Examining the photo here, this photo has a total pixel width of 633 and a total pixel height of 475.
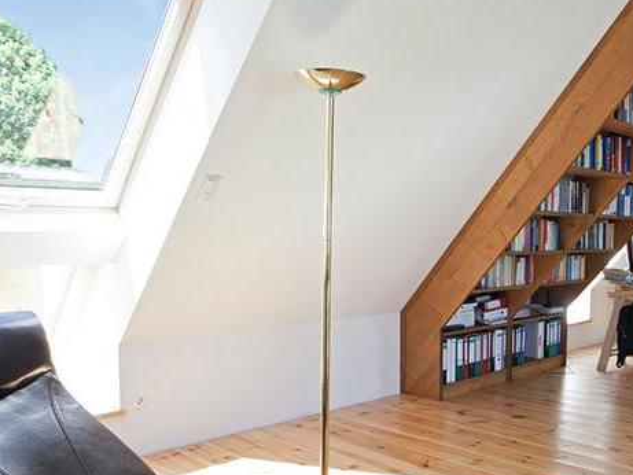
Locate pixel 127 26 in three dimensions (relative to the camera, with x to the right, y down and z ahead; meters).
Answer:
(-0.73, -0.82, 2.81)

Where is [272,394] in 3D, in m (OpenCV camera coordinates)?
(-0.24, 0.87, 3.96)

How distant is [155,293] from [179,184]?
23.2 inches

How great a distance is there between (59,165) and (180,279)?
0.70 m

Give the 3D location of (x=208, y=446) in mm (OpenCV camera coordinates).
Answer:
(-536, 1038, 3562)

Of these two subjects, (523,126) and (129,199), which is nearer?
(129,199)

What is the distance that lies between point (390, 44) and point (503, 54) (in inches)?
27.5

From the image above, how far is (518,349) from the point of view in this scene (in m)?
5.09

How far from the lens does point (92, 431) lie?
6.65 ft

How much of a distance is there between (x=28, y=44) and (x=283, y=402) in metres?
2.28

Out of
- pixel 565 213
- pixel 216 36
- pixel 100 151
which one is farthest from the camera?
pixel 565 213

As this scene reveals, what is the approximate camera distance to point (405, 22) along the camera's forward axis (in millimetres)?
2741

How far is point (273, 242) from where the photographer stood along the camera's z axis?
11.1ft

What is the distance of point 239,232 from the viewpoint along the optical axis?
3184 millimetres

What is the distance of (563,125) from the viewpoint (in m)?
3.83

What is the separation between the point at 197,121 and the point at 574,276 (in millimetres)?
3615

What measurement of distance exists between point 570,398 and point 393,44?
2.77 meters

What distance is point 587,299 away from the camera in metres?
6.48

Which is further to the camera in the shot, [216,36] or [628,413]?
[628,413]

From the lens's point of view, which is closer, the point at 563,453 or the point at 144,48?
the point at 144,48

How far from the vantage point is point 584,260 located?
17.8 ft

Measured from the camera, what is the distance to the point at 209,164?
109 inches

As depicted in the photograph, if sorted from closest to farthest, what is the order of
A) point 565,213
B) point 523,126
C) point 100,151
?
1. point 100,151
2. point 523,126
3. point 565,213
